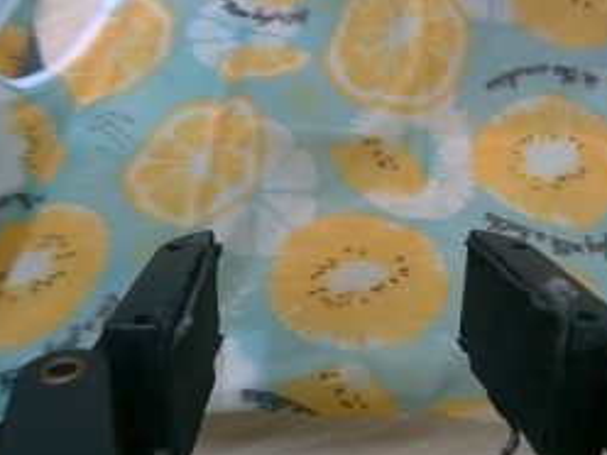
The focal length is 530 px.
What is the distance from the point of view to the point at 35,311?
191mm

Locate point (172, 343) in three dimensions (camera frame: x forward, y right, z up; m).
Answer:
(0.073, -0.018, -0.016)

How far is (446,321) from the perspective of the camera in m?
0.17

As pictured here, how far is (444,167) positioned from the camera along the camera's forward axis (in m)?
0.19

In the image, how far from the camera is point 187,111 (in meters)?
0.21

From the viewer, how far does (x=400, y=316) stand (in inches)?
6.76

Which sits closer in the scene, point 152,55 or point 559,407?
point 559,407

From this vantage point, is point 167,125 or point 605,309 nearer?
point 605,309

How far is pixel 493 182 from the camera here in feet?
0.61

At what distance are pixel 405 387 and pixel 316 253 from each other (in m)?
0.05

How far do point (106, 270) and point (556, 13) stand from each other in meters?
0.19

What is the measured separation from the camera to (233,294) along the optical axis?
18.2 cm

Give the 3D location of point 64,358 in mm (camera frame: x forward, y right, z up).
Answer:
(68, -31, -17)

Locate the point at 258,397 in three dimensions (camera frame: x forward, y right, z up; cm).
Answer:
(16.5, -1.4, -5.3)

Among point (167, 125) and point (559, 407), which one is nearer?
point (559, 407)

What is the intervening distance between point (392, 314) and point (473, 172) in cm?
5.9

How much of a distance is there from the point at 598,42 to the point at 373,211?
100mm

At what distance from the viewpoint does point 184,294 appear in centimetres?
8.2

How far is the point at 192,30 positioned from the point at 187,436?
187 mm

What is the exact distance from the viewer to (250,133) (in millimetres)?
200

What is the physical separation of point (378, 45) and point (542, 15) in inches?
2.34
